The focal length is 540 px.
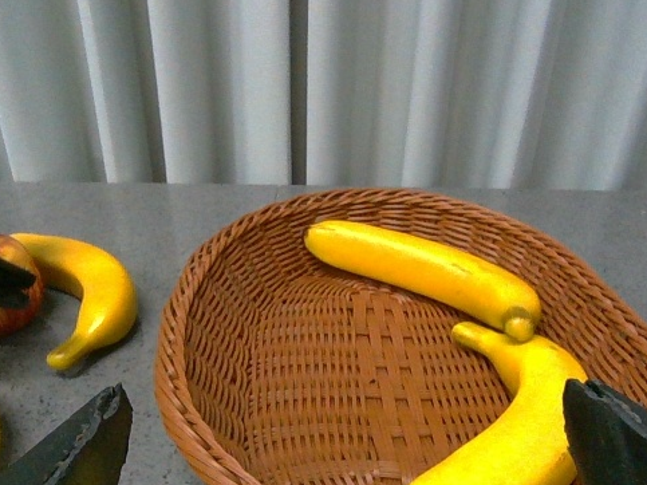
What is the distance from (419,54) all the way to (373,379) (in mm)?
408

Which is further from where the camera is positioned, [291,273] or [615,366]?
[291,273]

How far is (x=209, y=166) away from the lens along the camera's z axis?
0.664 metres

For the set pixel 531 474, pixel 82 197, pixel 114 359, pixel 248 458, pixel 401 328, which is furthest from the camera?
pixel 82 197

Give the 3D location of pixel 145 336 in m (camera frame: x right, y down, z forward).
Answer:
(-0.128, 0.068, 0.371)

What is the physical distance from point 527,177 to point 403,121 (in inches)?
6.78

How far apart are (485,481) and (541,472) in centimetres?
2.9

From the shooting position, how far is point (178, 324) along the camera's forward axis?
28.0 centimetres

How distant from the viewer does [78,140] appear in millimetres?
654

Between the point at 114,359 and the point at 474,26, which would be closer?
the point at 114,359

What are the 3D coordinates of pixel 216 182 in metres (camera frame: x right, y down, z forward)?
(-0.138, -0.076, 0.684)

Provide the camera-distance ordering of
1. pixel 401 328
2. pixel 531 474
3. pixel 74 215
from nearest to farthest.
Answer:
pixel 531 474
pixel 401 328
pixel 74 215

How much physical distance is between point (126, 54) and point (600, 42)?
1.718 feet

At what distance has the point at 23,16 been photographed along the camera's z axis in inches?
22.23

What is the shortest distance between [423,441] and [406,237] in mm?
166

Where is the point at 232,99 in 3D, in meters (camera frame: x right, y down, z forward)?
(-0.108, -0.168, 0.636)

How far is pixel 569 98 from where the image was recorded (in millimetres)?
651

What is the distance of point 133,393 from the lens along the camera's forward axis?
31.8 cm

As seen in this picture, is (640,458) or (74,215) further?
(74,215)

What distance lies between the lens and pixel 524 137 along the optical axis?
0.647 metres

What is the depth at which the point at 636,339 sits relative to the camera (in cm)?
29.5

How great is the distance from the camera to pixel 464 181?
27.45 inches

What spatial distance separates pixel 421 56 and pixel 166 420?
503 mm
